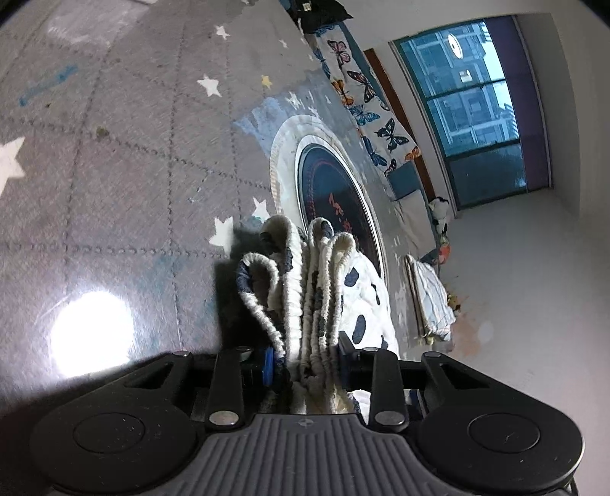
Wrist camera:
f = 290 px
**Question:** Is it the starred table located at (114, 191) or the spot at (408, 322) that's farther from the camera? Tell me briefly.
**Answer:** The spot at (408, 322) is further.

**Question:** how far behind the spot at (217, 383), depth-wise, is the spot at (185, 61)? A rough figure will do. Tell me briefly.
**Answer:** The spot at (185, 61) sits 73 millimetres further back.

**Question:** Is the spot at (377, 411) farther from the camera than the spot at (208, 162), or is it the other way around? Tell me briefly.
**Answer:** The spot at (208, 162) is deeper.

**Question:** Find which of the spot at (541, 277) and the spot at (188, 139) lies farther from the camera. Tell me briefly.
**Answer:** My answer is the spot at (541, 277).

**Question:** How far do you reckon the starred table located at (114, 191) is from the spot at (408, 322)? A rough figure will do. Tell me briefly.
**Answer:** ~560 millimetres

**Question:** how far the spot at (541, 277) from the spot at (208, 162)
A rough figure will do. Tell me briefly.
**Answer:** Estimated: 2754 millimetres.

